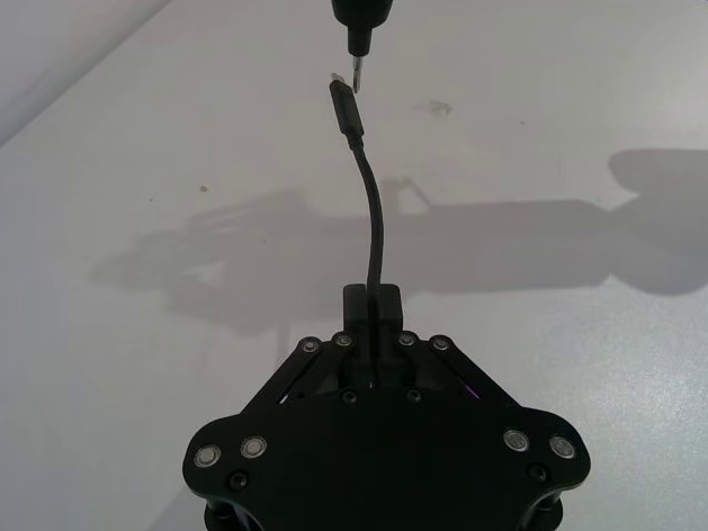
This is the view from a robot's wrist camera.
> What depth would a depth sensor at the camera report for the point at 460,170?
Its depth is about 316 millimeters.
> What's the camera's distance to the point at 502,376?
Looks like 239 millimeters.
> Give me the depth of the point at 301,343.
Somewhere near 152 millimeters.
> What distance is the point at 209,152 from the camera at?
Maybe 353 millimeters.
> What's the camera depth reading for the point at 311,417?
Close to 109 millimeters.
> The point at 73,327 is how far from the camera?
Roughly 283 millimeters from the viewpoint.
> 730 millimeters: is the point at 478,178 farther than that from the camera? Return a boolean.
false
